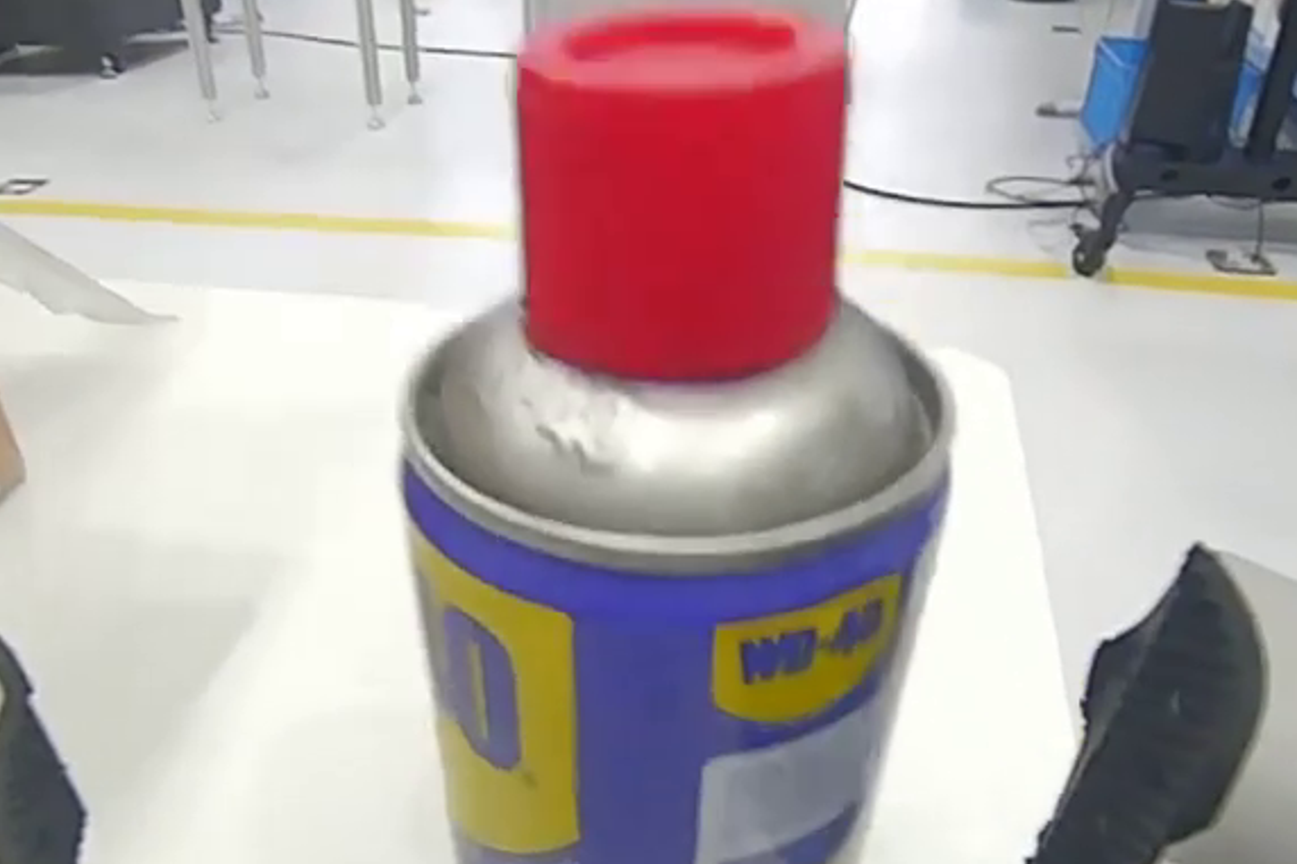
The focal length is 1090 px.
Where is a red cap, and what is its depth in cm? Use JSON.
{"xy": [681, 209], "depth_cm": 9.4}
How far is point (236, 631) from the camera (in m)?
0.33
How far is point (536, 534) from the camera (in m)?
0.10
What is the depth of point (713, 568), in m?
0.10
